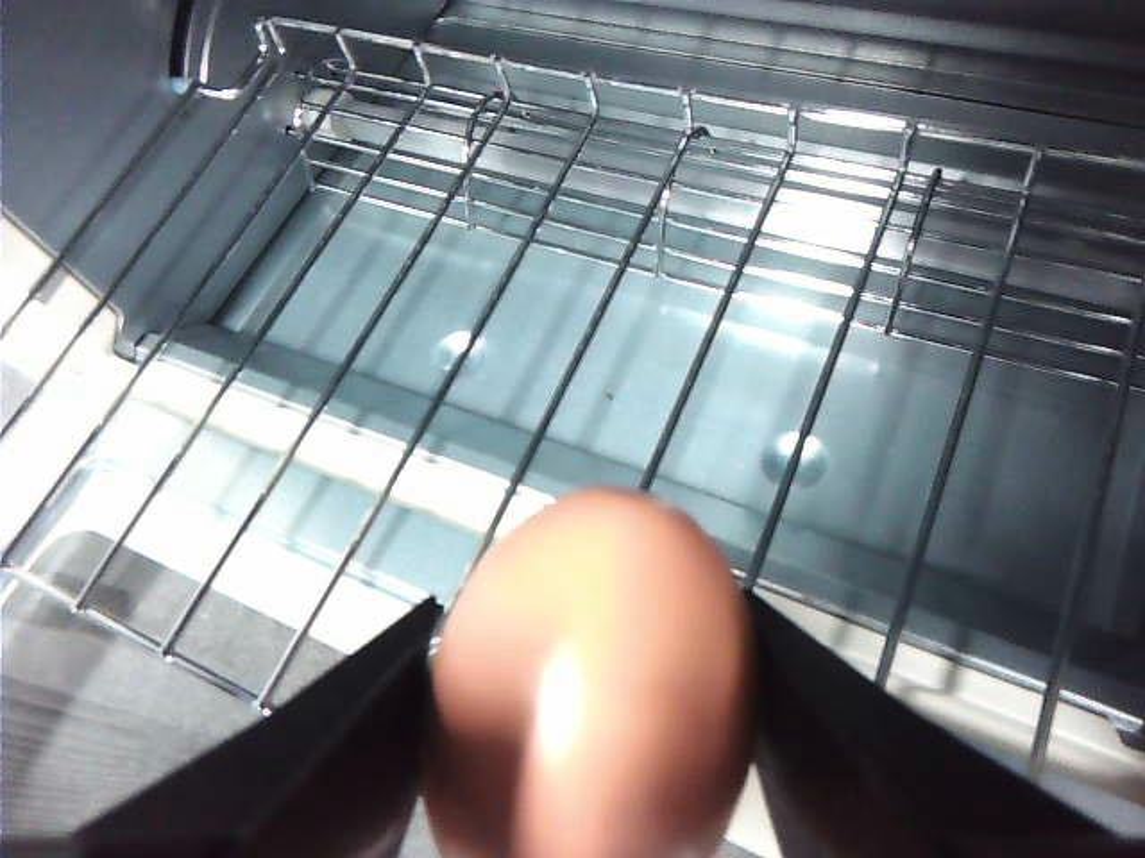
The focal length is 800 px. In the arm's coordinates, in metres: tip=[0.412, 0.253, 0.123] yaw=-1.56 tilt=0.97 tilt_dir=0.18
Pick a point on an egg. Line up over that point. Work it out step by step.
Egg: pixel (594, 696)
Going straight down, the gripper lands at: (593, 620)
Error right in the picture ~ 0.008 m
Error up in the picture ~ -0.020 m
Picture right, in the arm's axes = (cos(yaw), sin(yaw)) = (cos(-1.56), sin(-1.56)) = (0.011, -1.000)
Picture up, in the arm's axes = (-sin(yaw), cos(yaw)) = (1.000, 0.011)
Move = error right * picture right + error up * picture up = 0.008 * (0.011, -1.000) + (-0.020) * (1.000, 0.011) = (-0.020, -0.008) m
Goal = tip + move = (0.412, 0.253) + (-0.020, -0.008) = (0.392, 0.245) m
Length of the move = sqrt((-0.020)**2 + (-0.008)**2) = 0.022 m
Lined up before moving (within 0.02 m)? 0.022 >= 0.02, so no
